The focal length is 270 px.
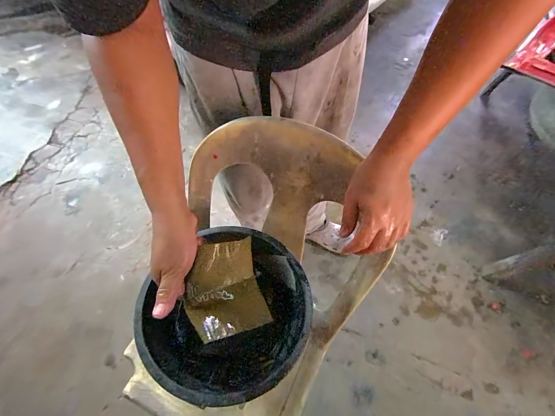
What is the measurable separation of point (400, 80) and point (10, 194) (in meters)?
2.539

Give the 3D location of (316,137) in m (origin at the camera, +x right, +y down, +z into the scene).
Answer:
(0.060, -0.110, 0.419)

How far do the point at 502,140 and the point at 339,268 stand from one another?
123.2 cm

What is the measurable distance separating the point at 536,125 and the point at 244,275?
1152 mm

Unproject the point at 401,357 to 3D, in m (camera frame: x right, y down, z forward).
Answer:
(0.433, 0.523, 0.948)

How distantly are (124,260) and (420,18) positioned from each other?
2.789 metres

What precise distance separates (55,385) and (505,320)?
154.5 cm

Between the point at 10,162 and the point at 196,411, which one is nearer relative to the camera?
the point at 196,411

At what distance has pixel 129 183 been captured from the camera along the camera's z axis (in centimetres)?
129.1

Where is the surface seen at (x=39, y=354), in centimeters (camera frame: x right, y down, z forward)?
(-75.0, 46.2, 85.5)

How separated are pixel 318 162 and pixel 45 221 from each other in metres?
1.316

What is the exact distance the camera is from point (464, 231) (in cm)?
125.1

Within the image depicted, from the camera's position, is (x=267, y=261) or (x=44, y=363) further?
(x=44, y=363)

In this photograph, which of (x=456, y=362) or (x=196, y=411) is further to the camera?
(x=456, y=362)

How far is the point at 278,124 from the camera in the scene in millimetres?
431

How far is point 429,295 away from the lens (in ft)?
3.451

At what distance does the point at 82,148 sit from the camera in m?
1.475

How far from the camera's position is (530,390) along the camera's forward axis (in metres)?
0.876

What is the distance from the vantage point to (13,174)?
1374 mm

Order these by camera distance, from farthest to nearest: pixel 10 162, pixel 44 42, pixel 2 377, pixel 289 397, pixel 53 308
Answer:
pixel 44 42 → pixel 10 162 → pixel 53 308 → pixel 2 377 → pixel 289 397

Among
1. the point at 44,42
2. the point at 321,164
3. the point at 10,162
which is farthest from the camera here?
the point at 44,42

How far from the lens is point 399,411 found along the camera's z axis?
0.862 m

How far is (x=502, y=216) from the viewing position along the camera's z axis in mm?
1306
